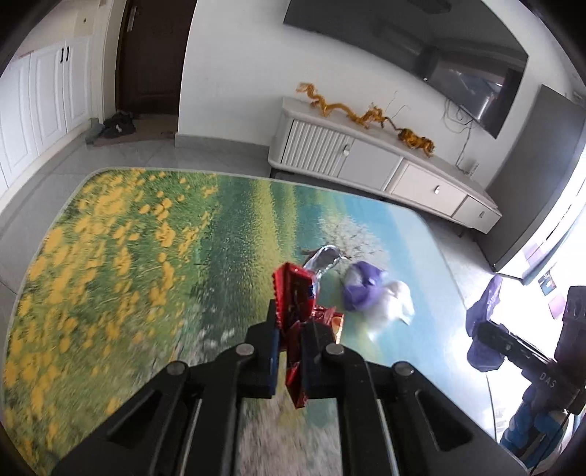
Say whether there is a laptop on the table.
No, there is no laptop on the table.

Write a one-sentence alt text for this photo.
Black robot grippers work over a table with a colourful patterned surface and crumpled wrappers, with a white cabinet and a wall-mounted TV in the background.

Who is nearer to the camera, the white TV cabinet seen at (385, 161) or pixel (308, 407)?
pixel (308, 407)

is pixel (397, 232) more distant from the lens than the red foil snack wrapper seen at (297, 293)
Answer yes or no.
Yes.

What is the depth value of the table seen at (110, 256) in inches? Round it. Digits only.
7

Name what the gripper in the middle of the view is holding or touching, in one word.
Wrapper

